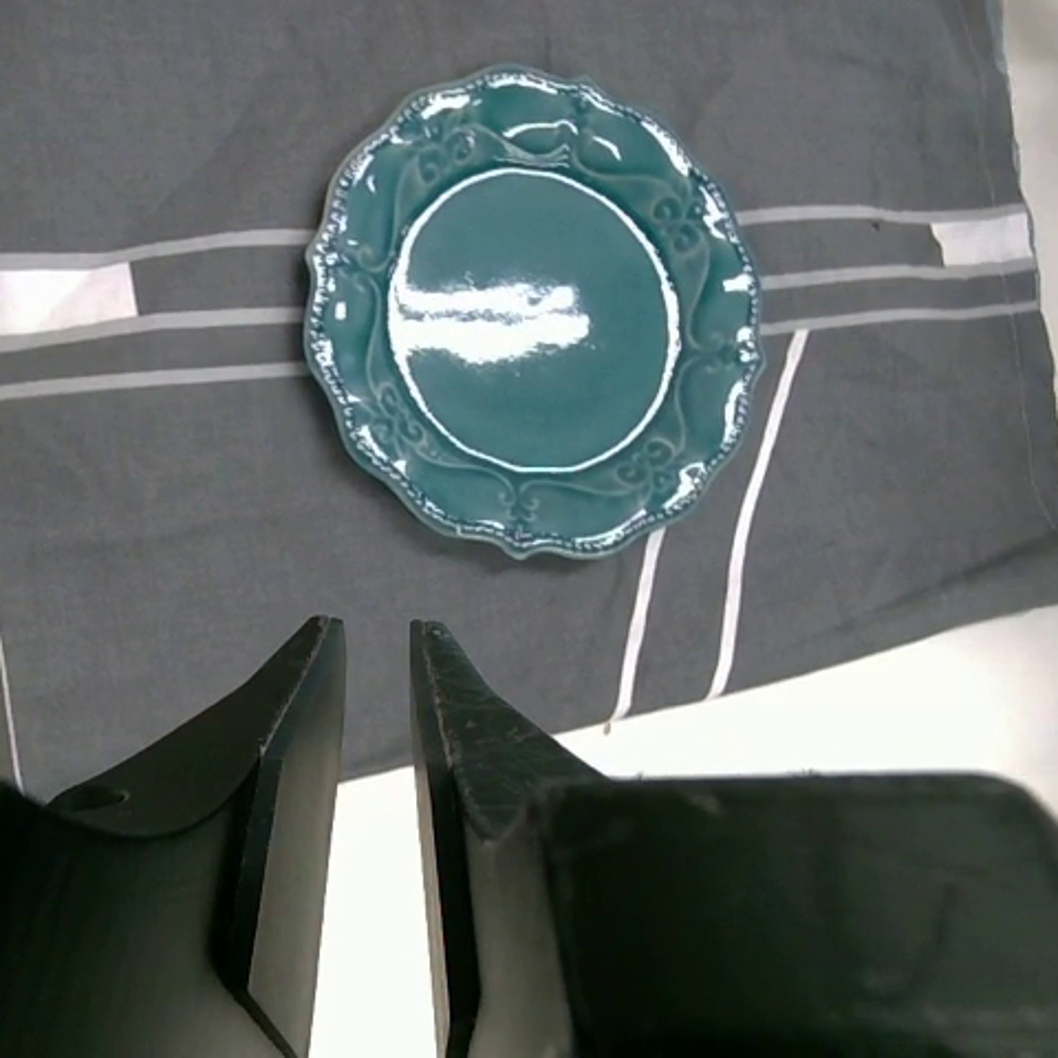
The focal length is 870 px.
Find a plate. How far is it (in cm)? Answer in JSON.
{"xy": [534, 353], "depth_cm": 37.1}
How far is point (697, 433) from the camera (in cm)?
37.8
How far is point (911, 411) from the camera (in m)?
0.422
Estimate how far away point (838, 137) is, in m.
0.416
